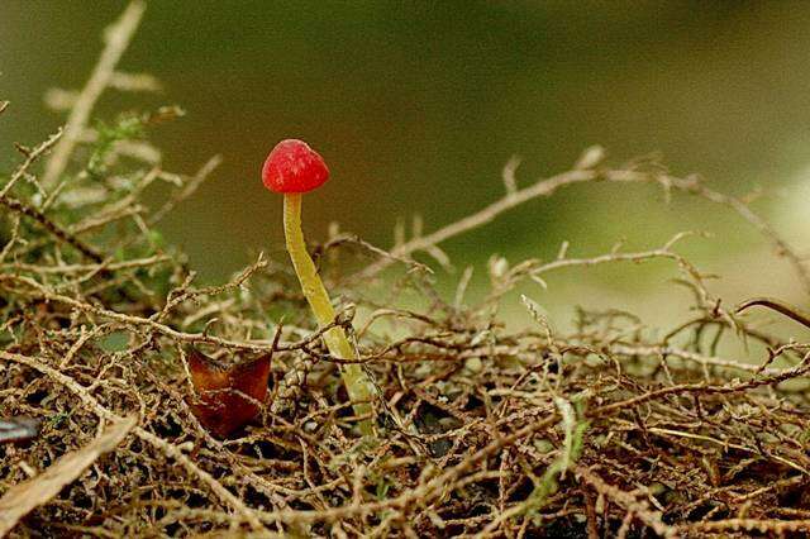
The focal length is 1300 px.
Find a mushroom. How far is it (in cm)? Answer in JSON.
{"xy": [292, 182], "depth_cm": 15.3}
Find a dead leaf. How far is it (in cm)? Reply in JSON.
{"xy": [227, 391], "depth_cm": 15.4}
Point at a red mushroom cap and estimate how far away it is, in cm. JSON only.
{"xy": [294, 167], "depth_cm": 15.3}
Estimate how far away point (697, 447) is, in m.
0.16
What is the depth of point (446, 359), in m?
0.17
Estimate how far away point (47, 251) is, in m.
0.21
